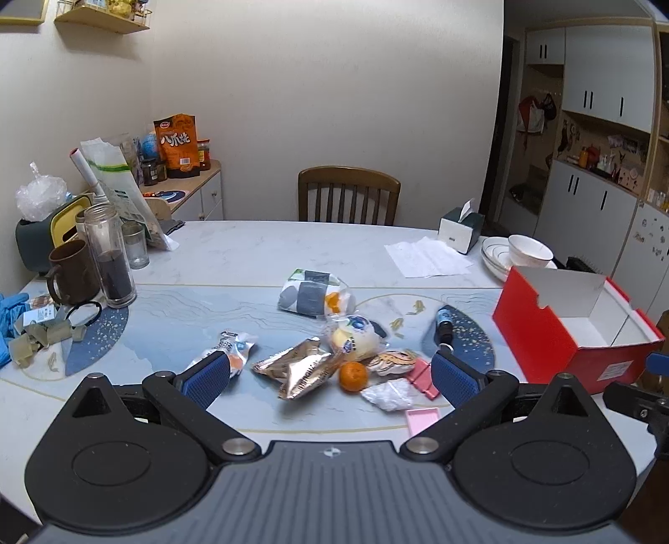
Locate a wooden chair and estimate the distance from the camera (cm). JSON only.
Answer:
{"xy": [348, 177], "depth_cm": 133.2}

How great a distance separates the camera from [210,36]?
0.974 meters

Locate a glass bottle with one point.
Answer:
(110, 255)

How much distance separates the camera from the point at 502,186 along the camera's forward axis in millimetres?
2879

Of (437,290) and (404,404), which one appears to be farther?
(437,290)

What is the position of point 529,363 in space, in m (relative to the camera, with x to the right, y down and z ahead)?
(0.293, 0.125, 0.380)

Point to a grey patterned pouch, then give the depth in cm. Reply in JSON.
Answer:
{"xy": [312, 291], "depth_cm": 48.1}

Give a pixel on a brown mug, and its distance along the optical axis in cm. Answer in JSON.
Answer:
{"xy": [72, 272], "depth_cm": 41.9}

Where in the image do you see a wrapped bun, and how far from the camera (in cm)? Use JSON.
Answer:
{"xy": [355, 337], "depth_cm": 38.8}

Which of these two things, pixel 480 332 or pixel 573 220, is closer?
pixel 480 332

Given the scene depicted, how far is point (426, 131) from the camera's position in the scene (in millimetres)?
1281

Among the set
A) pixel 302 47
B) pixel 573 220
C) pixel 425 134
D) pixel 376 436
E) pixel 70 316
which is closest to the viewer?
pixel 376 436

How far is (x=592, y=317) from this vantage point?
498mm

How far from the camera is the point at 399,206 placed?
1.470 meters

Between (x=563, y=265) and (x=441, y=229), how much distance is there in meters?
2.146

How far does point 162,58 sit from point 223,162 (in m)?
0.616

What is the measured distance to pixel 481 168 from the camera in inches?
54.22

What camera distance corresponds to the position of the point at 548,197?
2201 mm

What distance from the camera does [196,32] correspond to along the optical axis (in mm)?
951

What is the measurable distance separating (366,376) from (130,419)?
327mm

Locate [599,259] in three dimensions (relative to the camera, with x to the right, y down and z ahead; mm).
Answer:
(1951, -138, 1643)

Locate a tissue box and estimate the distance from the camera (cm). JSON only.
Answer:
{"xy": [460, 227], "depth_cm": 70.2}

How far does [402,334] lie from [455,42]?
4.525 ft
